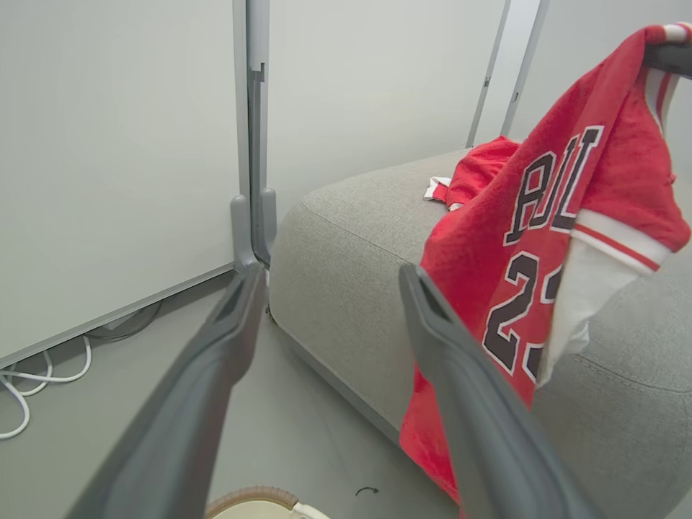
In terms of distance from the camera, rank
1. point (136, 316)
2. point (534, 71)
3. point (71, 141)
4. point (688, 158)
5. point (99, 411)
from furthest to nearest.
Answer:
point (534, 71)
point (688, 158)
point (136, 316)
point (99, 411)
point (71, 141)

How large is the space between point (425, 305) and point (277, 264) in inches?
19.84

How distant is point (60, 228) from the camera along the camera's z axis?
526mm

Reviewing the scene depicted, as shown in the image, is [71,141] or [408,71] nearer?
[71,141]

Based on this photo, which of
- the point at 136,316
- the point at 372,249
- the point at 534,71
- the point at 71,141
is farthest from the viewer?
the point at 534,71

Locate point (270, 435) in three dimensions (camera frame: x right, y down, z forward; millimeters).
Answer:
(-121, 282, 570)

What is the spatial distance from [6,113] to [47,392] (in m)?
0.452

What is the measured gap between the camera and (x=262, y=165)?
2.513 ft

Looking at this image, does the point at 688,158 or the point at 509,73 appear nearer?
the point at 688,158

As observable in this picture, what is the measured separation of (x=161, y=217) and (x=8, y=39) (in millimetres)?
322

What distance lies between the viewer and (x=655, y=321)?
32.8 centimetres

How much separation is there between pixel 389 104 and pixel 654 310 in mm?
834

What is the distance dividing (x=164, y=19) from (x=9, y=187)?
1.074 ft

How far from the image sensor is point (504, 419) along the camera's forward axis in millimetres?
58

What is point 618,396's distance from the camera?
29.1cm

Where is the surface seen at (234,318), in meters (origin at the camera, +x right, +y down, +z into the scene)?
(-0.026, 0.014, 0.084)

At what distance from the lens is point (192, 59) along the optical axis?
564 millimetres

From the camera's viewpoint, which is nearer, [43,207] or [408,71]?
[43,207]

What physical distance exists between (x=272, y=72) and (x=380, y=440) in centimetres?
70.4

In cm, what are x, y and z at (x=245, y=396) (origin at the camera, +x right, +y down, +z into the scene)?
(-17.7, 24.1, 62.1)

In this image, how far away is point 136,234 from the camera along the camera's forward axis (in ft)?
2.045

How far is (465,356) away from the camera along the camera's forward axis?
69 millimetres

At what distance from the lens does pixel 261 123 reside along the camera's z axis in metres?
0.715
